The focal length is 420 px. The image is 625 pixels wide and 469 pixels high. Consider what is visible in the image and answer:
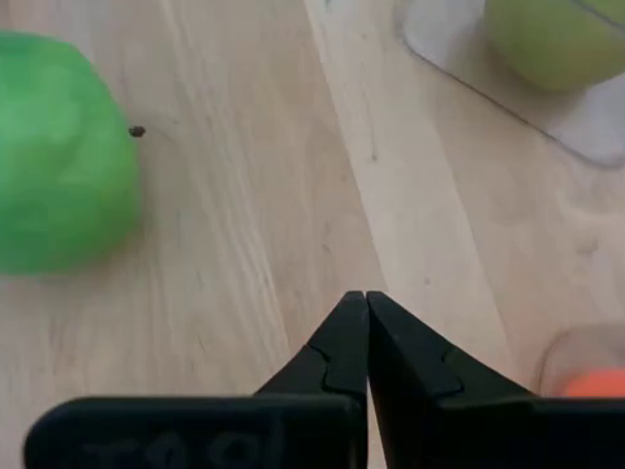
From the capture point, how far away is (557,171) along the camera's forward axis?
8.21 inches

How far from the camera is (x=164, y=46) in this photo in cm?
21.0

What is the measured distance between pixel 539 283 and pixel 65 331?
0.212 meters

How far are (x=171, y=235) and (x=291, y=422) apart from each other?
0.167 m

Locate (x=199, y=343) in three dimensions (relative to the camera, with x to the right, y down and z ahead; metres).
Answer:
(-0.048, 0.046, 0.178)

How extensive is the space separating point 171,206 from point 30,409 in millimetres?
99

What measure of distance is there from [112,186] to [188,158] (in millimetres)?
63

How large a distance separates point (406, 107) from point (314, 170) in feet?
0.193

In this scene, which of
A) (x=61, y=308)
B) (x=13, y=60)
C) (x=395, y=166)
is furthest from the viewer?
(x=395, y=166)

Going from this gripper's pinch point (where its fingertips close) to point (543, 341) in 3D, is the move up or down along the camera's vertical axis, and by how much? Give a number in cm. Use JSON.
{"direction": "down", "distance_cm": 3.1}

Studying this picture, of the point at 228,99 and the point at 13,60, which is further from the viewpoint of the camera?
the point at 228,99

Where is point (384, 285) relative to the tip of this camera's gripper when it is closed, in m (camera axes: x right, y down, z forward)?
(0.020, 0.005, 0.080)

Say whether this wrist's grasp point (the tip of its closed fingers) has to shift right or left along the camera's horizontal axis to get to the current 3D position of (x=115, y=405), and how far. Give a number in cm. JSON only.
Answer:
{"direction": "left", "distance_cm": 2.9}

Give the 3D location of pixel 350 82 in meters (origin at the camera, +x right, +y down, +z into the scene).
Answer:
(0.020, -0.077, 0.212)

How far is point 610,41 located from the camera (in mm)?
168

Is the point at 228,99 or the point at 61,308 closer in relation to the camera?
the point at 61,308

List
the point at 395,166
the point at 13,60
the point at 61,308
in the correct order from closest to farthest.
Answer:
the point at 13,60 → the point at 61,308 → the point at 395,166

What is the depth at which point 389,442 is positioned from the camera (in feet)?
0.258

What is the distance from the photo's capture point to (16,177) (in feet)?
0.397

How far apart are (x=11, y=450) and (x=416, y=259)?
18.3 cm

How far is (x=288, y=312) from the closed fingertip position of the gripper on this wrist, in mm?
80

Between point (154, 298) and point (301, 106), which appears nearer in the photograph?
point (154, 298)

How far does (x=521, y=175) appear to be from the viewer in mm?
207

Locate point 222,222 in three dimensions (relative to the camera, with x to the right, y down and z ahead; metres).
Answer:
(-0.041, -0.006, 0.191)

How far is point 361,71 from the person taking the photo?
214 mm

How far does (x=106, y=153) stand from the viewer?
0.136m

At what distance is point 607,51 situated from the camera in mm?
173
